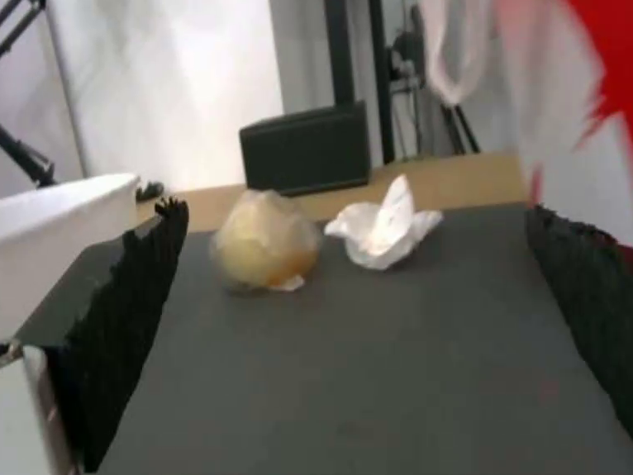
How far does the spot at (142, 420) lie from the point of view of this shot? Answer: 26.2cm
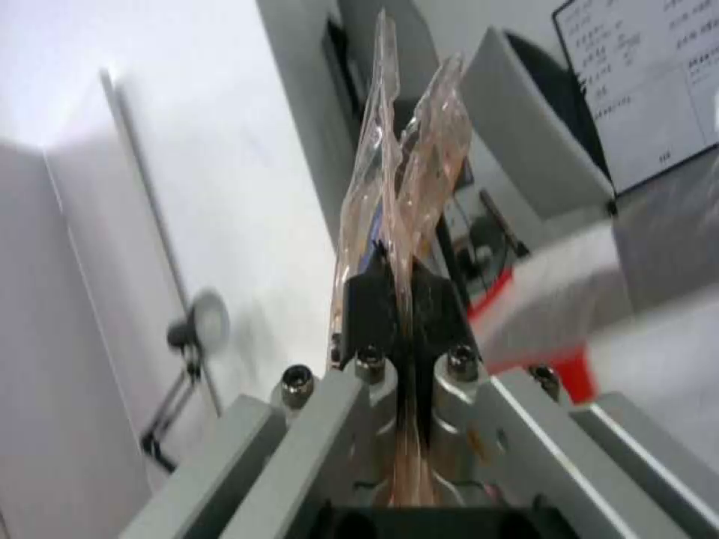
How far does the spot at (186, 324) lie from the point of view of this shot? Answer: 85.6cm
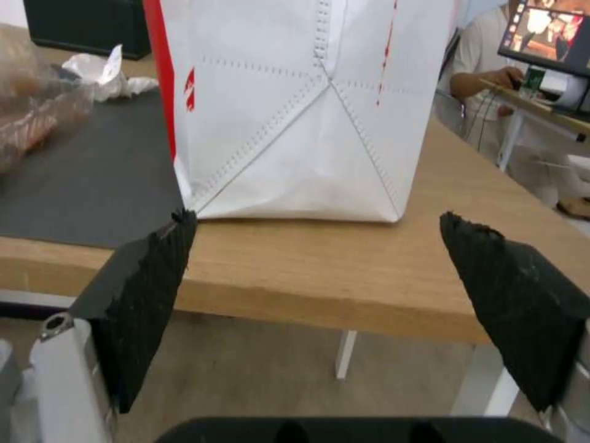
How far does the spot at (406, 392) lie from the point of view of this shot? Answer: 115.2cm
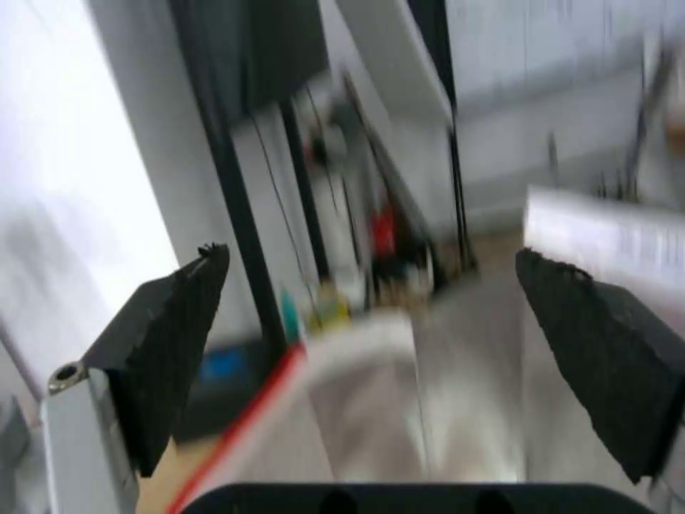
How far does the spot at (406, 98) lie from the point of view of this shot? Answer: 163.7cm
